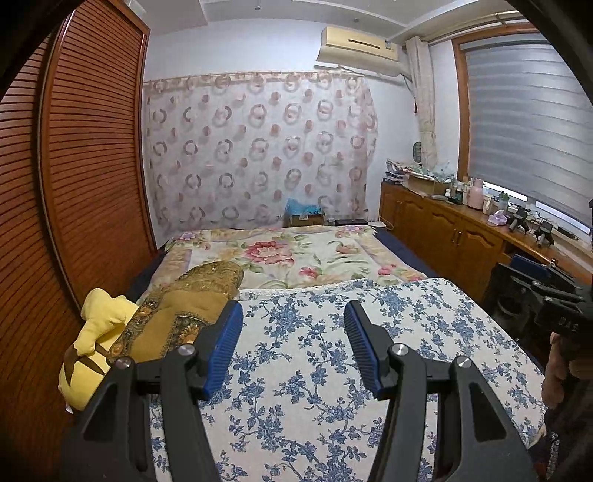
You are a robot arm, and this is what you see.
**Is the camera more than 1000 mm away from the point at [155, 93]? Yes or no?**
yes

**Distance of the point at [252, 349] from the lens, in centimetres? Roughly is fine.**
Approximately 32 cm.

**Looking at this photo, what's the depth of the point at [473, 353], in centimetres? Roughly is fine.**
Approximately 28 cm.

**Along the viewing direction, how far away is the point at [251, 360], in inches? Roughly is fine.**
Maybe 12 in.

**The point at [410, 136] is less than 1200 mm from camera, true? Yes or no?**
no

